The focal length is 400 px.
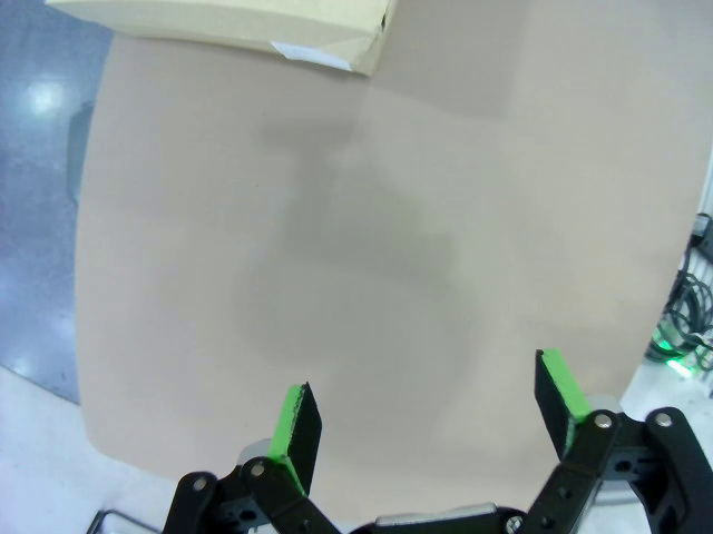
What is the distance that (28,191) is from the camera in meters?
1.141

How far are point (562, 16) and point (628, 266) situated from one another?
0.246 metres

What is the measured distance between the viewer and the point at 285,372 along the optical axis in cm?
35.8

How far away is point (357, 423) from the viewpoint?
14.89 inches

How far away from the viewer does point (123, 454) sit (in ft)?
1.274

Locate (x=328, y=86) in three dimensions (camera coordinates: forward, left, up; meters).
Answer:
(0.289, 0.023, 0.145)

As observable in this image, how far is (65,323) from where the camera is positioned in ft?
4.261

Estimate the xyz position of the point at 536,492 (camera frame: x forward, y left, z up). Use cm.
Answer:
(42.5, -22.5, -27.6)

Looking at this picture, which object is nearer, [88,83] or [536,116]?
[536,116]

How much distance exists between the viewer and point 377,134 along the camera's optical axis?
0.987ft

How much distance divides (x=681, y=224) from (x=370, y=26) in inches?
14.83

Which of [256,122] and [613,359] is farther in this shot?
[613,359]

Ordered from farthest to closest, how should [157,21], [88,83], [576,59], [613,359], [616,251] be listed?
1. [88,83]
2. [613,359]
3. [616,251]
4. [576,59]
5. [157,21]

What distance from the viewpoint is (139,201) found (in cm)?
30.9

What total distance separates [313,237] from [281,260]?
3.3cm

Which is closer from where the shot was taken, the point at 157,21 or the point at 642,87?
the point at 157,21

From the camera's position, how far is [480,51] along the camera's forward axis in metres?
0.281

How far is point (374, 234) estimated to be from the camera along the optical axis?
1.062 feet

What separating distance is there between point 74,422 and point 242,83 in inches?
73.81

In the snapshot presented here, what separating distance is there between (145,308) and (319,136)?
21.9 cm

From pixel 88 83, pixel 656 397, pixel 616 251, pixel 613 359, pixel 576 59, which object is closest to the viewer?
pixel 576 59

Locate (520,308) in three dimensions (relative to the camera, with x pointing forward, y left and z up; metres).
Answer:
(0.348, -0.148, -0.032)

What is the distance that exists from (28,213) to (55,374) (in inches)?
27.73
